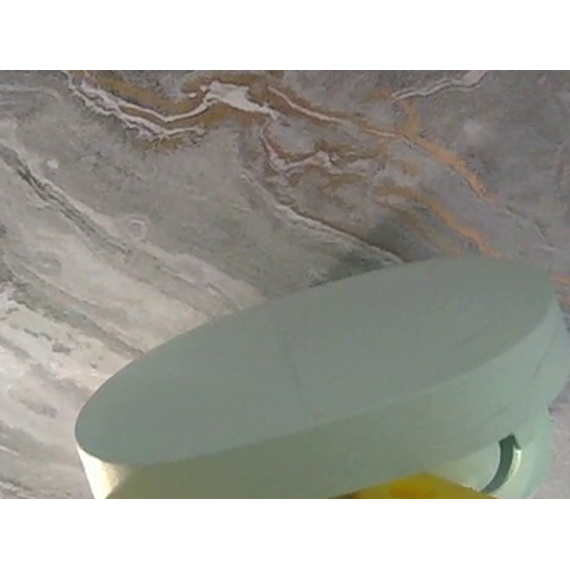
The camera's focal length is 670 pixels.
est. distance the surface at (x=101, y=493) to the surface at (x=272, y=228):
5.2 centimeters.
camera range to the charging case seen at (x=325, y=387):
7.4 centimeters.
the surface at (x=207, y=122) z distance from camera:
10.7 centimeters.
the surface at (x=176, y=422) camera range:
7.7 centimeters.
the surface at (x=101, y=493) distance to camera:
7.5 centimeters.
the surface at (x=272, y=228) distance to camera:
11.2 centimeters.
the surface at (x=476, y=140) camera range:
10.7 centimeters.
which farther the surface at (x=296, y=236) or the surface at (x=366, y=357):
The surface at (x=296, y=236).
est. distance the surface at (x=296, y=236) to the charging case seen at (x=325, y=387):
4.3 centimeters.
